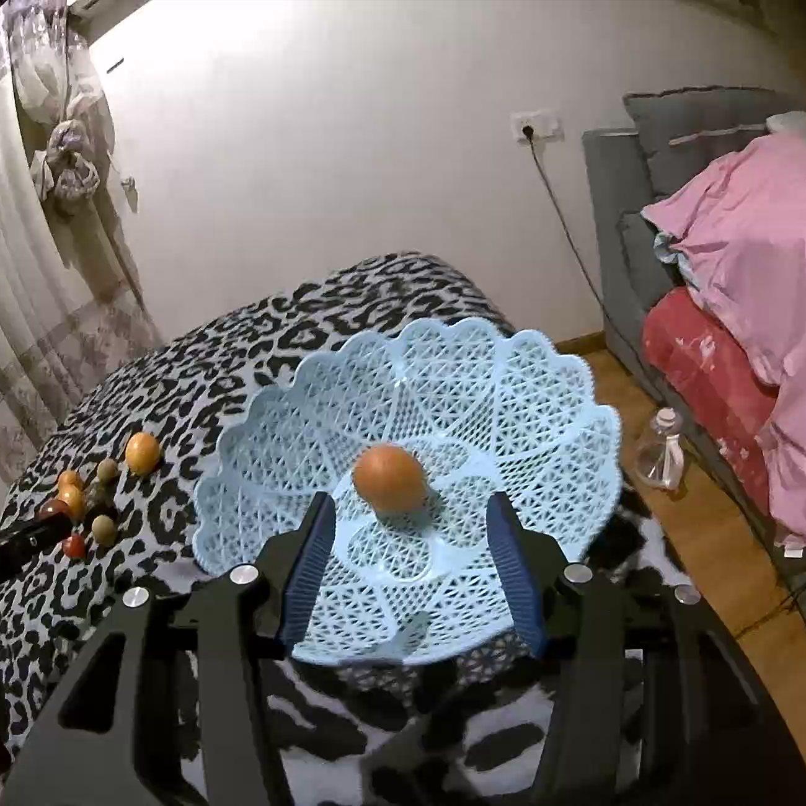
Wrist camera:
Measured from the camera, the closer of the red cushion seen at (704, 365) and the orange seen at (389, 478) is the orange.
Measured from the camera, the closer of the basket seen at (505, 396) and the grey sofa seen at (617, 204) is the basket.
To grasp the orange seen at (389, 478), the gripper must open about 3.6 centimetres.
